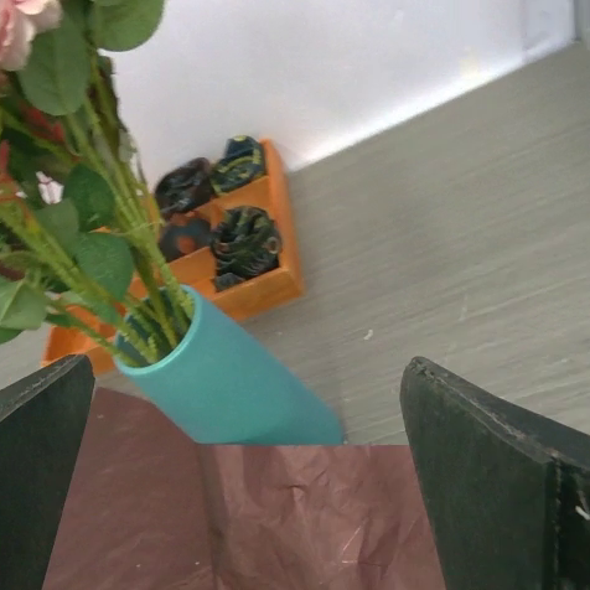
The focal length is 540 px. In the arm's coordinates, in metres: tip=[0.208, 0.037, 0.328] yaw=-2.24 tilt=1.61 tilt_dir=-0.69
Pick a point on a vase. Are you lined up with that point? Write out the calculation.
Vase: at (221, 384)
Spot straight below the gripper: below the picture
Gap right in the picture: about -0.096 m
Gap up in the picture: about 0.108 m
Picture right, in the arm's axes = (cos(yaw), sin(yaw)) = (cos(-2.24), sin(-2.24)) = (-0.620, -0.784)
Picture up, in the arm's axes = (-sin(yaw), cos(yaw)) = (0.784, -0.620)
Move = gap right * picture right + gap up * picture up = -0.096 * (-0.620, -0.784) + 0.108 * (0.784, -0.620) = (0.144, 0.008) m
Goal = tip + move = (0.208, 0.037) + (0.144, 0.008) = (0.352, 0.045) m
Distance to move = sqrt(0.144^2 + 0.008^2) = 0.144 m
Lined up (within 0.02 m)? 0.144 >= 0.02, so no
